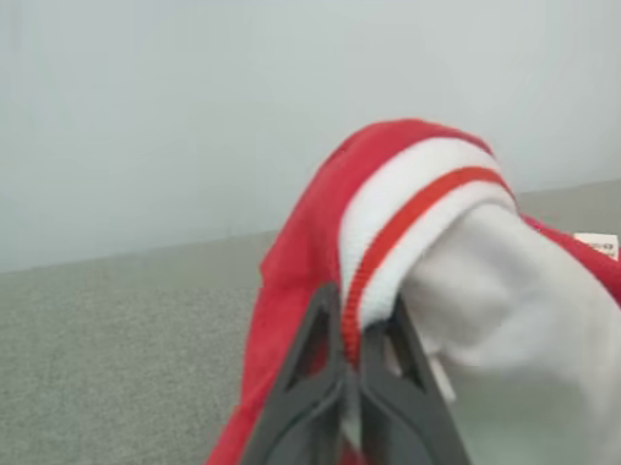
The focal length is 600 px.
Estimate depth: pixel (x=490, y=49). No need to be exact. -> Its depth is about 59 centimeters.
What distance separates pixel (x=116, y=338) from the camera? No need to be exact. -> It's 31 centimeters away.
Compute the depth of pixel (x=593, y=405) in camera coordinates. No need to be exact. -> I'd estimate 12 centimeters.
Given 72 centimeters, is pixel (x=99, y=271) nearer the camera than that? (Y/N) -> Y
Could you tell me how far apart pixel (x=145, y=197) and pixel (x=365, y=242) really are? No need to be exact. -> It's about 45 centimeters.
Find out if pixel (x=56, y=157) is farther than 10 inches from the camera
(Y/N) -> Y
